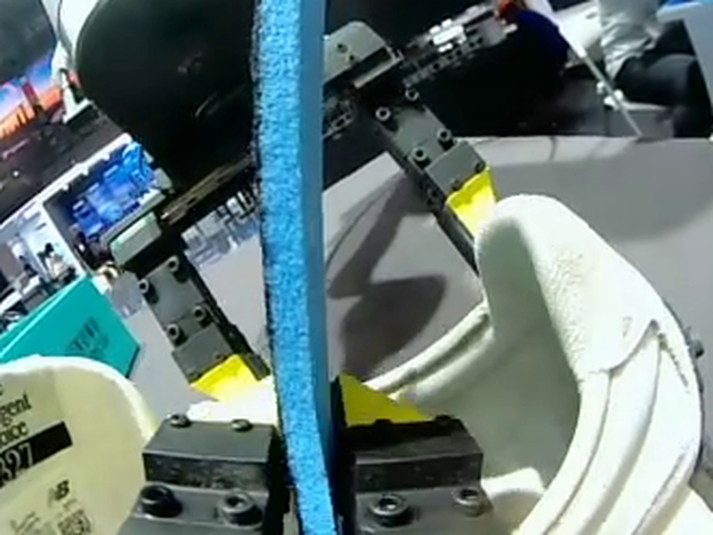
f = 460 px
The distance from the camera to the insole at (x=301, y=125) is 0.064 meters.
The distance from the camera to pixel (x=553, y=295) is 0.093 meters.
Pixel (x=471, y=211) is at a depth of 0.151 meters.
The range from the camera to pixel (x=636, y=31) is 1.078 meters.
The depth offset of pixel (x=505, y=20) relative to pixel (x=696, y=209) is 2.105 meters.
Relative to the camera, pixel (x=527, y=351) sits at a depth of 0.119 meters.
